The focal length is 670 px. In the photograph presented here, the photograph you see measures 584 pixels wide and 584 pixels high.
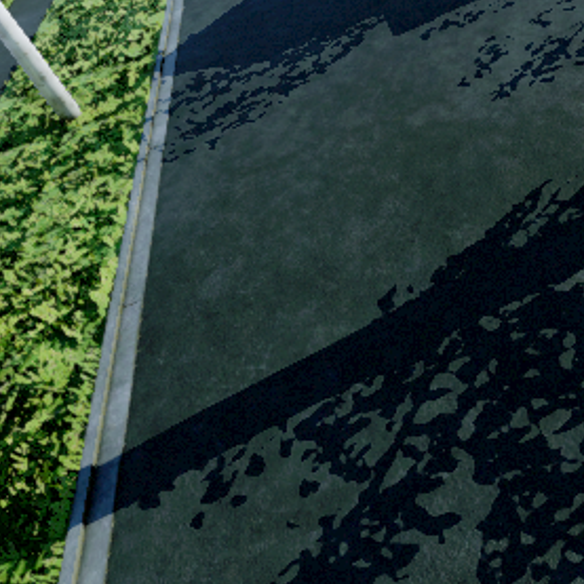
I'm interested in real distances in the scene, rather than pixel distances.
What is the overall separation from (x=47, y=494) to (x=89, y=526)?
506 mm

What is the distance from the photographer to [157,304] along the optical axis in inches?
276

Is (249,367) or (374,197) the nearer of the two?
(249,367)

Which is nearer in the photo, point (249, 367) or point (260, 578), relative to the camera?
point (260, 578)

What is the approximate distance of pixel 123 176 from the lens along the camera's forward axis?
29.2ft

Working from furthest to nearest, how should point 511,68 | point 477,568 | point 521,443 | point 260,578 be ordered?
point 511,68 → point 260,578 → point 521,443 → point 477,568

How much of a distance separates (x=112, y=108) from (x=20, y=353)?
437 centimetres

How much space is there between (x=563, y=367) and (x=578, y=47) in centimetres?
415

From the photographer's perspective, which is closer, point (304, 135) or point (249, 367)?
point (249, 367)

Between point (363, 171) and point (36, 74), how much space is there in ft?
17.8

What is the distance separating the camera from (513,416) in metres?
4.65

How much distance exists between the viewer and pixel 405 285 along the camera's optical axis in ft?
18.9

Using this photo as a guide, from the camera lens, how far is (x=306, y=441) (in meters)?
5.28

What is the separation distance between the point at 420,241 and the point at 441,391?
1526mm

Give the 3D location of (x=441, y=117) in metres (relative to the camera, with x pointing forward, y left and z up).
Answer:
(7.05, -1.64, 1.91)

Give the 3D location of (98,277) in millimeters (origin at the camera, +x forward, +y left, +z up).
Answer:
(7608, 1923, 246)

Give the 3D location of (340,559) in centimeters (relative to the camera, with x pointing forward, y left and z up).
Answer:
(464, -36, -158)

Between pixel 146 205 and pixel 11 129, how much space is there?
3.91 meters

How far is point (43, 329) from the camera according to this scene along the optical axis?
24.1ft

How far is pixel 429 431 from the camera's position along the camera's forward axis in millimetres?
4878

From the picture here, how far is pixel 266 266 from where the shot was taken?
263 inches

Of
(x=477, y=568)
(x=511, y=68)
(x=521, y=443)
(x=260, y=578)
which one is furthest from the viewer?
(x=511, y=68)

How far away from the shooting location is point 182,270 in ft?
23.5
